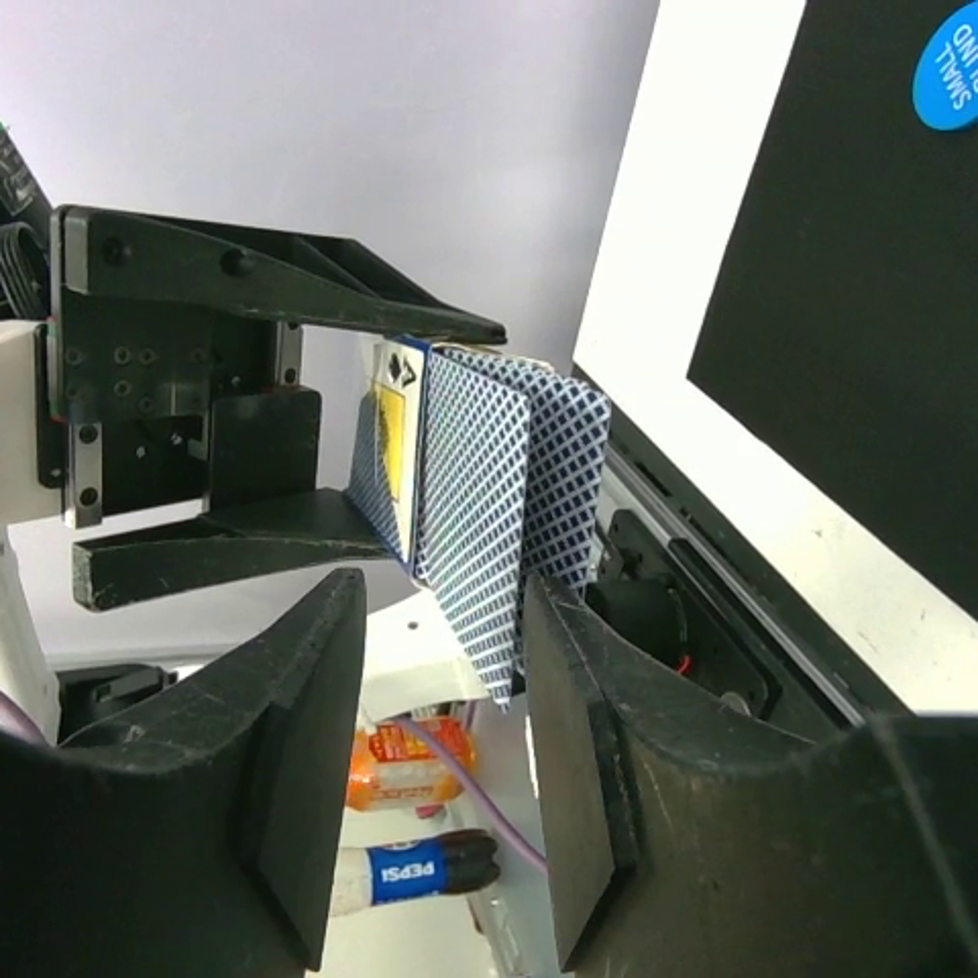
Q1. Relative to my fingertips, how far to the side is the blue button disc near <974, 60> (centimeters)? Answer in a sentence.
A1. With respect to the gripper tips, the lateral displacement of the blue button disc near <974, 60> is 21.8 cm right.

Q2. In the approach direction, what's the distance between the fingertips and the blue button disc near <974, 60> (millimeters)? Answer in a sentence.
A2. Ignoring sideways offset, the blue button disc near <974, 60> is ahead of the fingertips along the gripper's axis by 268 mm.

